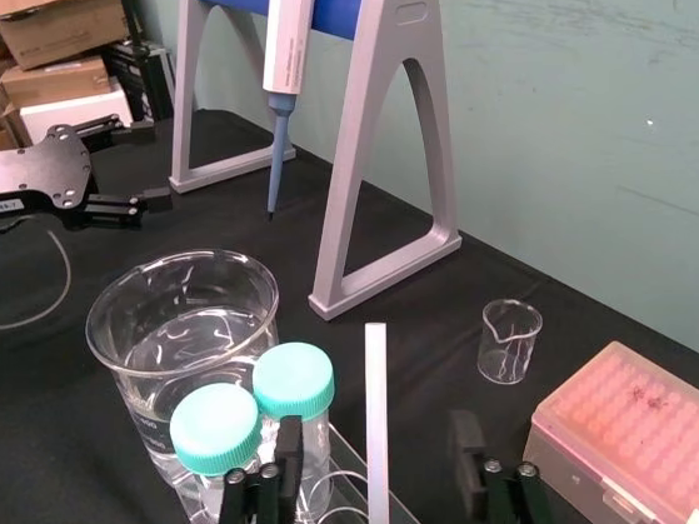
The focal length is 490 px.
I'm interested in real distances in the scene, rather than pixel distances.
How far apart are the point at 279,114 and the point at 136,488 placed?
0.903ft

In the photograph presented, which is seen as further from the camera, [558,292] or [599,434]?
[558,292]

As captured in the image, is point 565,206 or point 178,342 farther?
point 565,206

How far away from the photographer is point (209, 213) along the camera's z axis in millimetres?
546

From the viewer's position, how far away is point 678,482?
0.782 feet

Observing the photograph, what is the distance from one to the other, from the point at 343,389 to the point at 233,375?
0.143m

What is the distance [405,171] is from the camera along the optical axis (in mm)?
919

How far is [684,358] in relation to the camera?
36.2 centimetres

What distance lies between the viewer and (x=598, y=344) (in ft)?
1.234

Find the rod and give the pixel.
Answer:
(377, 405)

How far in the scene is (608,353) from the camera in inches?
11.74

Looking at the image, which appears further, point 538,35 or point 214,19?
point 214,19

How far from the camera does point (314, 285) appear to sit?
401mm

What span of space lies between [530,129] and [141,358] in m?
0.609

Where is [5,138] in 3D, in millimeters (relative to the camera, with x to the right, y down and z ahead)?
(-1443, -520, 2042)

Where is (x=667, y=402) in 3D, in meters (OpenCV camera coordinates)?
(0.177, 0.078, 0.273)

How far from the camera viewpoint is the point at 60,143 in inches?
14.42

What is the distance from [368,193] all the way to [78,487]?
398mm
